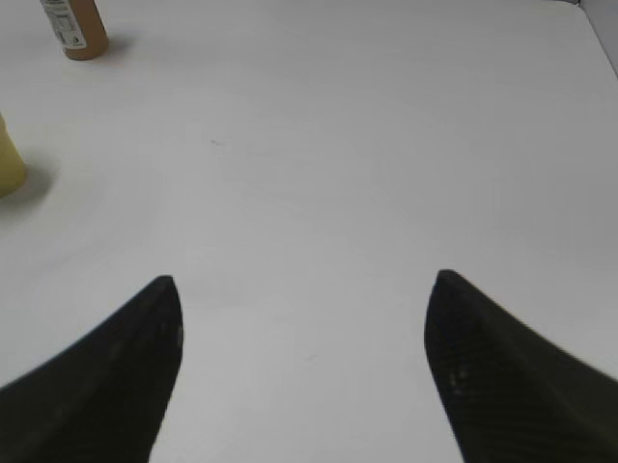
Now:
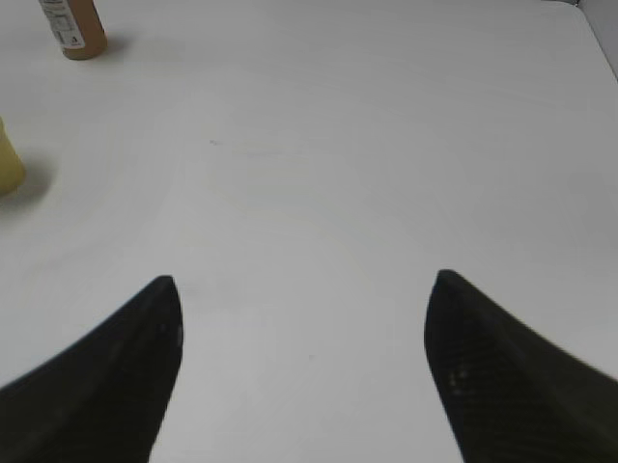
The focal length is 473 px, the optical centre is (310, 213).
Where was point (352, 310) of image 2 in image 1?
[352, 309]
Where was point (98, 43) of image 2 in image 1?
[99, 44]
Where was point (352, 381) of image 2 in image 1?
[352, 380]
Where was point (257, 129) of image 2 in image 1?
[257, 129]
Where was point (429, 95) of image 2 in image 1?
[429, 95]
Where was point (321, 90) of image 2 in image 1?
[321, 89]
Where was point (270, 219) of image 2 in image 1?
[270, 219]
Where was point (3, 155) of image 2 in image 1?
[4, 156]
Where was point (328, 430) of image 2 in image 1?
[328, 429]
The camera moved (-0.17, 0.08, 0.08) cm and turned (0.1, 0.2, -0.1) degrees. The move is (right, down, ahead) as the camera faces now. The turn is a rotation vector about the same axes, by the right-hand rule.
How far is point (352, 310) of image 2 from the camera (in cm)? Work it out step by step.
Same point in image 1: (352, 309)
Lens distortion: small
Corrected for the turn = (352, 309) rotated by (-0.1, -0.2, 0.1) degrees = (350, 310)
Parallax in x = 350 - 352 = -2 px, too small to triangulate
Estimated depth ≈ 34.4 cm
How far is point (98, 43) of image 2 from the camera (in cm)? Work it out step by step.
Same point in image 1: (99, 44)
Lens distortion: small
Corrected for the turn = (99, 44) rotated by (-0.1, -0.2, 0.1) degrees = (97, 44)
Parallax in x = 97 - 98 = -1 px, too small to triangulate
Estimated depth ≈ 53.3 cm
